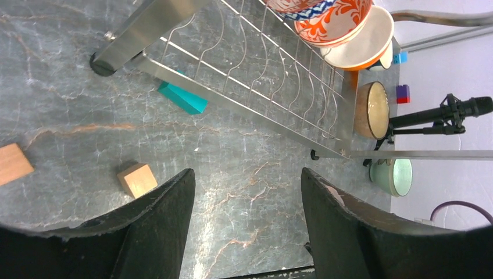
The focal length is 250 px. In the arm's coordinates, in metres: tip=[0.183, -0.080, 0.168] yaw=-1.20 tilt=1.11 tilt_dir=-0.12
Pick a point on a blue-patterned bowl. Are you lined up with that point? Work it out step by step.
Blue-patterned bowl: at (305, 13)
Spot straight below the gripper: (144, 161)
Error right in the picture ≈ 0.161 m
Error up in the picture ≈ 0.181 m
Picture right, in the arm's axes = (cos(yaw), sin(yaw)) = (cos(-1.20), sin(-1.20)) = (0.362, -0.932)
Picture up, in the arm's axes = (-sin(yaw), cos(yaw)) = (0.932, 0.362)
Move = error right * picture right + error up * picture up = 0.161 * (0.362, -0.932) + 0.181 * (0.932, 0.362) = (0.227, -0.085) m
Goal = tip + move = (0.183, -0.080) + (0.227, -0.085) = (0.410, -0.165) m
Length of the move = sqrt(0.227^2 + (-0.085)^2) = 0.242 m
Lined up (within 0.02 m)? 0.242 >= 0.02, so no
